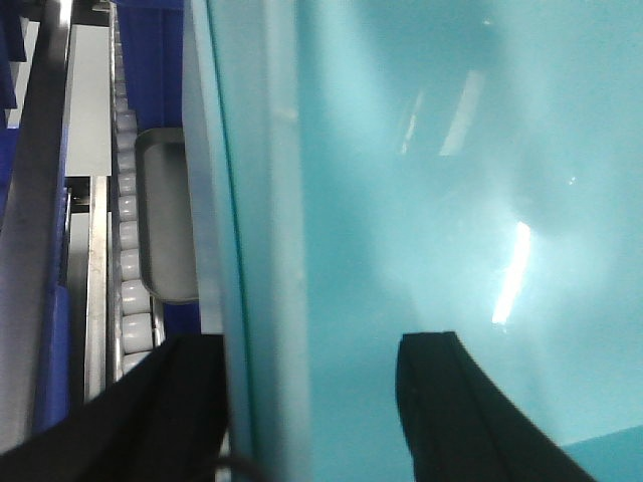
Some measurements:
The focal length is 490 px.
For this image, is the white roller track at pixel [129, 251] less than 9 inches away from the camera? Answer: Nope.
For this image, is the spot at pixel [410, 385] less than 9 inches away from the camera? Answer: Yep.
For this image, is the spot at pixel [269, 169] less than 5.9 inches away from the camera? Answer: Yep.
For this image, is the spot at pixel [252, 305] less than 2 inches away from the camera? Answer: Nope.
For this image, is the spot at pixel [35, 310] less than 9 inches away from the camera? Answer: Nope.
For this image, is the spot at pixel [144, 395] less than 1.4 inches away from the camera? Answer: Nope.
